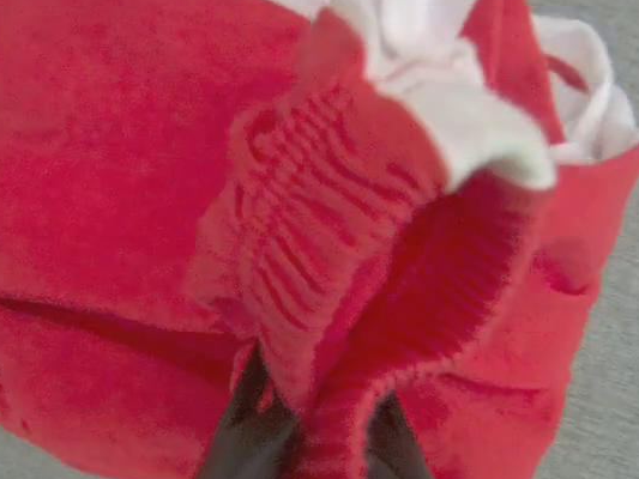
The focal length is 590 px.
[request] I want to know how far the spot at (610, 249) is from the camera.
[reply] Approx. 15 centimeters.
[request] For this image, determine the depth of the spot at (53, 24).
[reply] Approx. 14 centimeters.
[request] How far is the garment at (28, 127) from me, looking through this camera?
[reply] Approx. 15 centimeters.
